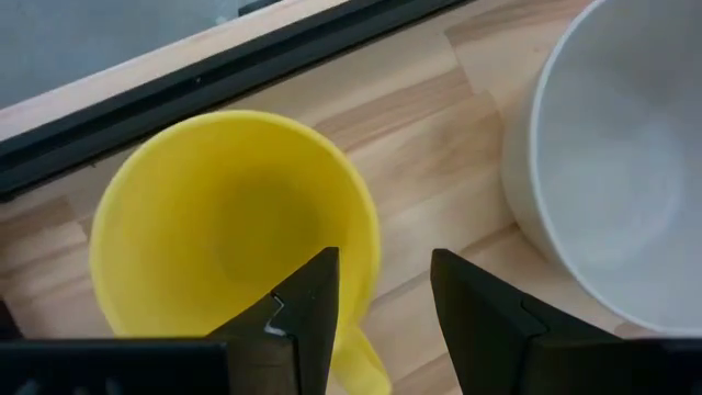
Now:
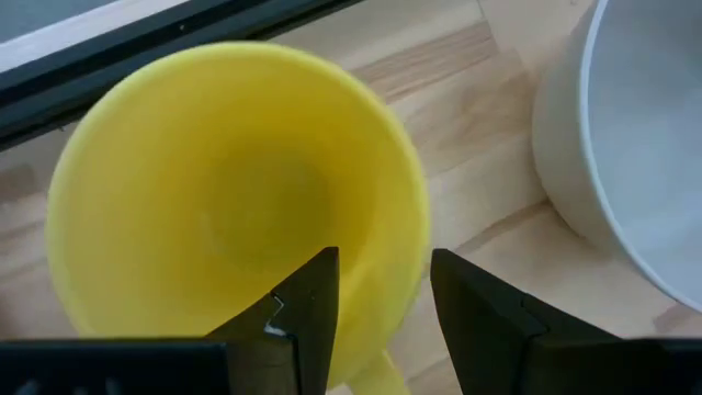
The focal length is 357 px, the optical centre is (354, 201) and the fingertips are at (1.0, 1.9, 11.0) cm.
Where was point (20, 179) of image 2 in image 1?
[58, 209]
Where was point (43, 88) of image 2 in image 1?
[82, 133]
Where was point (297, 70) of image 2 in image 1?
[279, 129]
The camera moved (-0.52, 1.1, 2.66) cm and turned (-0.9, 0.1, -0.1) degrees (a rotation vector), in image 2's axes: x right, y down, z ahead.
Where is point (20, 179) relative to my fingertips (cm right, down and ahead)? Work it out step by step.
Match in image 1: (58, 209)
Lens distortion: small
With the camera's turn undone = (58, 209) rotated by (0.9, -0.1, 0.1) degrees = (57, 203)
Shift in x = 57 − 20 = 37 px
Pixels from centre = 57 − 354 = -297 px
Depth = (focal length × move right − pixels from centre × move ahead) ÷ shift = (357 × (-0.52) − (-297) × 2.66) ÷ 37 = (-185.64 − (-790.02)) ÷ 37 = 604.38 ÷ 37 = 16.3 cm
Right of the camera ≈ -15.5 cm
Down from the camera ≈ -1.0 cm
Offset = (right, down, depth) − fingertips = (-15.5, -1.0, 16.3) − (1.0, 1.9, 11.0) = (-16.5, -2.9, 5.3) cm
Between the fingers? no
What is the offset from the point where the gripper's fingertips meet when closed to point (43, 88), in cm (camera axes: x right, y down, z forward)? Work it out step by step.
Match in image 1: (82, 133)
Lens distortion: small
With the camera's turn undone = (82, 133) rotated by (0.9, -0.1, 0.1) degrees = (80, 127)
Shift in y = 127 − 88 = 39 px
Pixels from centre = 127 − 201 = -74 px
Depth = (focal length × move down − pixels from centre × move ahead) ÷ shift = (357 × 1.1 − (-74) × 2.66) ÷ 39 = (392.7 − (-196.84)) ÷ 39 = 589.54 ÷ 39 = 15.1 cm
Right of the camera ≈ -13.3 cm
Down from the camera ≈ -4.9 cm
Offset = (right, down, depth) − fingertips = (-13.3, -4.9, 15.1) − (1.0, 1.9, 11.0) = (-14.3, -6.8, 4.1) cm
Between the fingers? no
